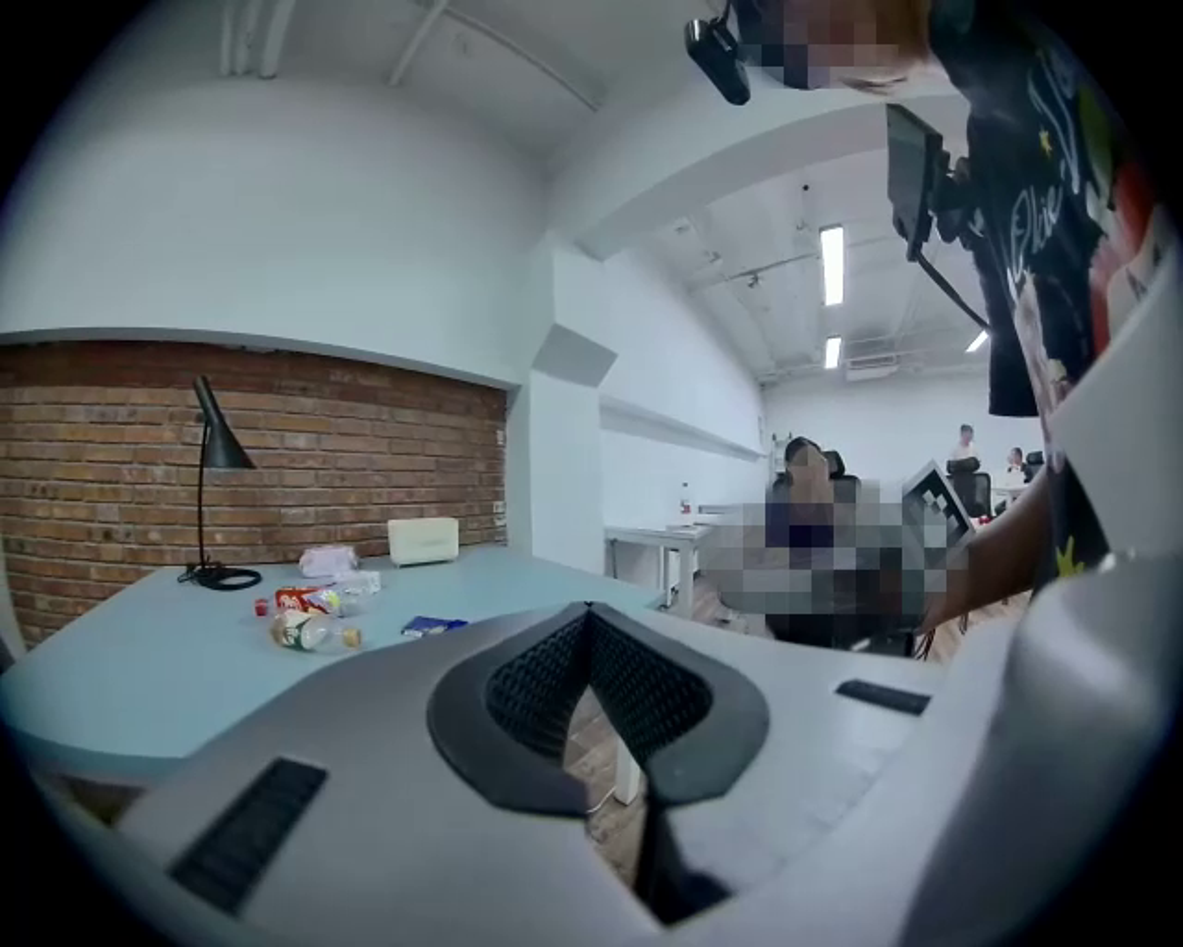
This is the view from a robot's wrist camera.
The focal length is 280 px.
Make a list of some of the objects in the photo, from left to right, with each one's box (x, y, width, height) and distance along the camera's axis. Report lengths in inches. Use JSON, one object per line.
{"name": "cream white box", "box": [388, 518, 70, 48], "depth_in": 28.4}
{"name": "blue snack packet", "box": [401, 616, 67, 22], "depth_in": 15.2}
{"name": "white desk", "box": [604, 523, 109, 97], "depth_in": 45.9}

